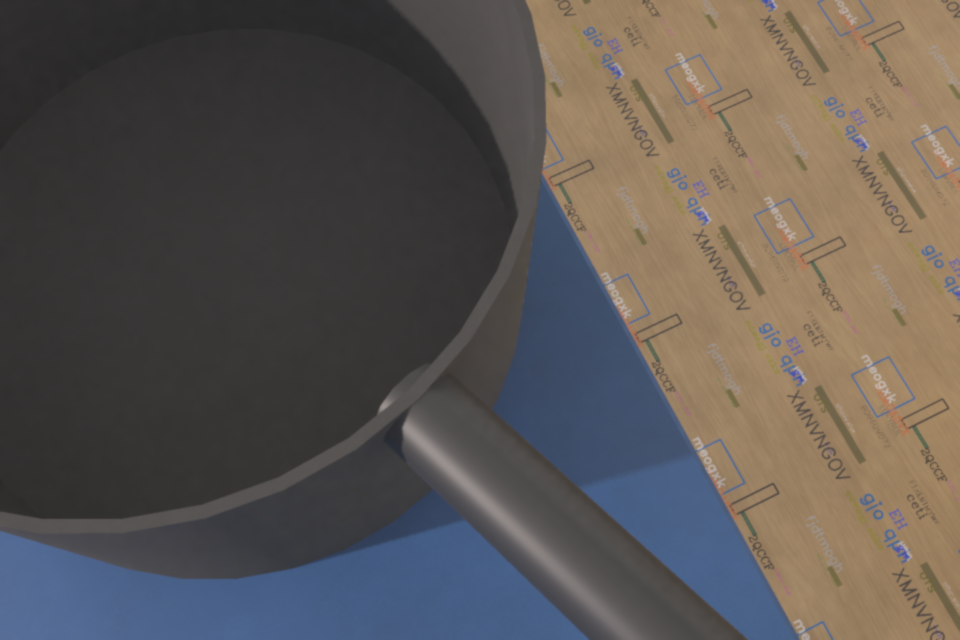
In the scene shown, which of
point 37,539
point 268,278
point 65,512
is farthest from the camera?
point 268,278

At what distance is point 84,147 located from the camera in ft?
1.308

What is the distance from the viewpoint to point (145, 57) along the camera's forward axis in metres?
0.410

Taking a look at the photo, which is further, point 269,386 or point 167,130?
point 167,130

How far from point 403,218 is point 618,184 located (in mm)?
730

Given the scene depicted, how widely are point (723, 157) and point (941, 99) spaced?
221 mm

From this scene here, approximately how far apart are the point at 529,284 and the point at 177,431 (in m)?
0.122

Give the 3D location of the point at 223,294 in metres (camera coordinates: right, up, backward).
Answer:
(-0.084, 0.008, -0.381)

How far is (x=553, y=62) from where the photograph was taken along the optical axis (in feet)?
3.736

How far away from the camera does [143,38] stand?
1.334ft

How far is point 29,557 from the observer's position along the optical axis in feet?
1.176

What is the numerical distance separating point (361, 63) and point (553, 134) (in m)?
0.720

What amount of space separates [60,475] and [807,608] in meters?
0.753

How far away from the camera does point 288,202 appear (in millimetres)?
391

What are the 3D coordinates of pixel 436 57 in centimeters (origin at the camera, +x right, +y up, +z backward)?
(-1.4, 8.5, -37.6)

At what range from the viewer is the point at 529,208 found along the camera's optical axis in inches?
10.55

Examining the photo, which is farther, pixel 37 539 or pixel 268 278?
pixel 268 278

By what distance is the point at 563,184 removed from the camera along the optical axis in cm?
109.7

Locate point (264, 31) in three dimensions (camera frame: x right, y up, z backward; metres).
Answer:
(-0.076, 0.102, -0.412)

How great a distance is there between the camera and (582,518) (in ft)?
0.783

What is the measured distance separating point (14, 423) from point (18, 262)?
0.055 m

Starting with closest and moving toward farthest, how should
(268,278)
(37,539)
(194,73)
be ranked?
(37,539)
(268,278)
(194,73)

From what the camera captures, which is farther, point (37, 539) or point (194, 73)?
point (194, 73)
